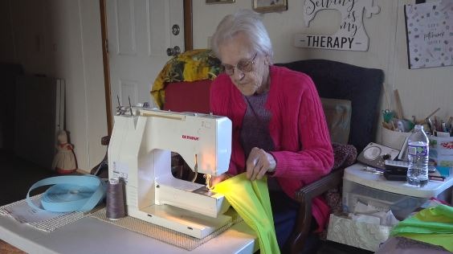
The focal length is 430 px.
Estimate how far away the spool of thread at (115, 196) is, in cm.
119.1
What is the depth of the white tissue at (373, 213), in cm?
142.8
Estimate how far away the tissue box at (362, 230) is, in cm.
139.6
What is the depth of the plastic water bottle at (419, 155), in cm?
147.2
